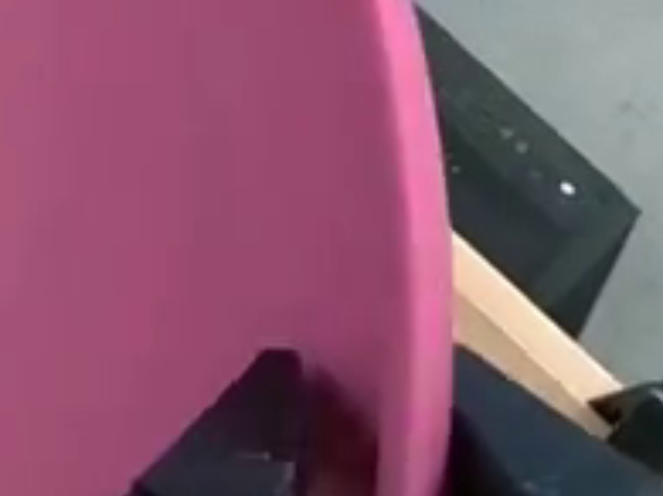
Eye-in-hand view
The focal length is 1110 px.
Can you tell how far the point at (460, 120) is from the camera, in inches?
29.2 inches
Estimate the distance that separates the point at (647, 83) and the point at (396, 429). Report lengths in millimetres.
1269 millimetres
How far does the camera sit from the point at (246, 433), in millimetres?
84 millimetres
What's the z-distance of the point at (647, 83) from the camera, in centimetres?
128.7 centimetres
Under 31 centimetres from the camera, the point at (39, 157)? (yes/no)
yes
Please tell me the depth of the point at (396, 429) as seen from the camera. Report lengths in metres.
0.086 metres
